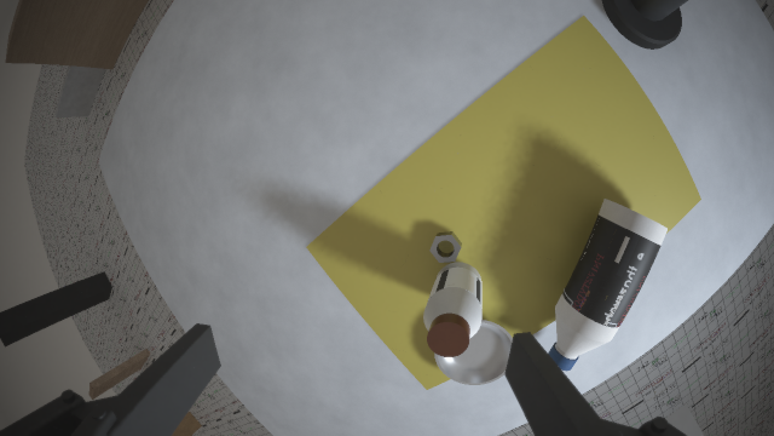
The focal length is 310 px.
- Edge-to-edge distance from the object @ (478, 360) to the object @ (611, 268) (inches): 1.3 in
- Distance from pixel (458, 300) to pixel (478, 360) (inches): 5.2 in
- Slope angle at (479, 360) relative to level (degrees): 2°
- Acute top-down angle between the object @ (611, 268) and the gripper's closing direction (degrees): 73°
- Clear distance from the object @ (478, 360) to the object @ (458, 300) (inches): 0.4 in
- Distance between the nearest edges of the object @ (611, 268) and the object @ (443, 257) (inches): 4.1 in
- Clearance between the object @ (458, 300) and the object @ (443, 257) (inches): 0.2 in
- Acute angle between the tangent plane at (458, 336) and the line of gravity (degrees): 89°
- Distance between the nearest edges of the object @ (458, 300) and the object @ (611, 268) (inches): 2.8 in
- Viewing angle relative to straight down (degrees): 20°
